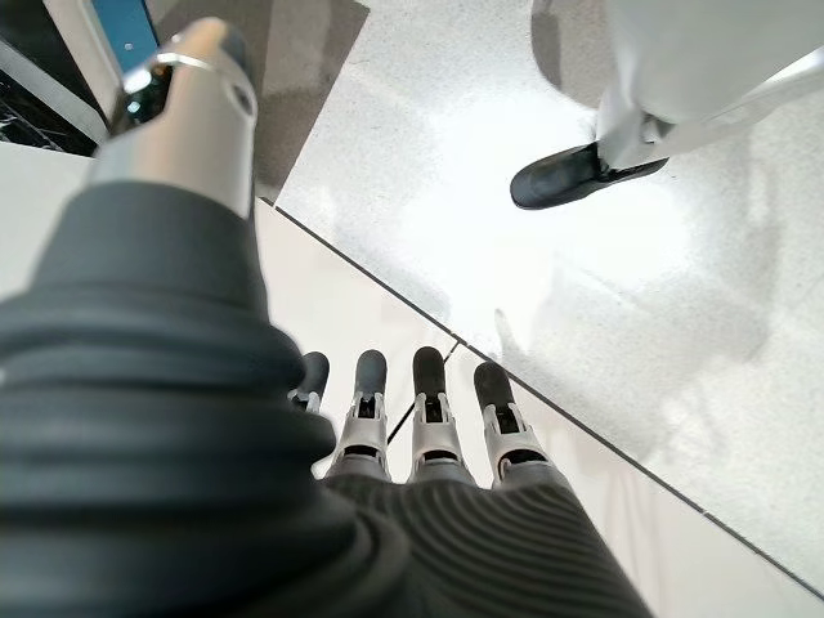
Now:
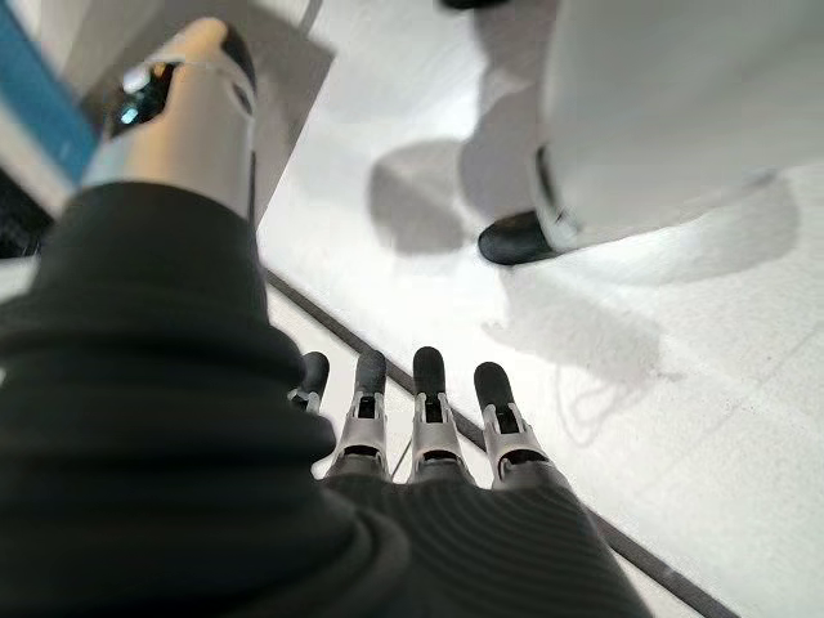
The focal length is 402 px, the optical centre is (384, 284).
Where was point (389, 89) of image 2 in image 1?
[425, 41]
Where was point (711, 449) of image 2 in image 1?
[749, 386]
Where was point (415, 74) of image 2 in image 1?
[451, 26]
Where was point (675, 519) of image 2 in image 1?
[714, 459]
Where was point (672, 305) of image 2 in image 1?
[707, 239]
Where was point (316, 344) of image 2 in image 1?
[349, 276]
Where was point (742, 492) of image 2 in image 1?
[783, 428]
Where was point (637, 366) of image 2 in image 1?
[672, 302]
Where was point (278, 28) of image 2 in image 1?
out of view
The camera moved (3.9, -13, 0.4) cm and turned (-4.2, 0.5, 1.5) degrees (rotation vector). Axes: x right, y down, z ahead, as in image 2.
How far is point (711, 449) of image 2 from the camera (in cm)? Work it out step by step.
Match in image 1: (749, 386)
Lens distortion: too large to triangulate
Estimated depth ~ 51.4 cm
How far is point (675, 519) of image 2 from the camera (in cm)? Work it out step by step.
Match in image 1: (714, 459)
Lens distortion: too large to triangulate
Estimated depth ~ 52.2 cm
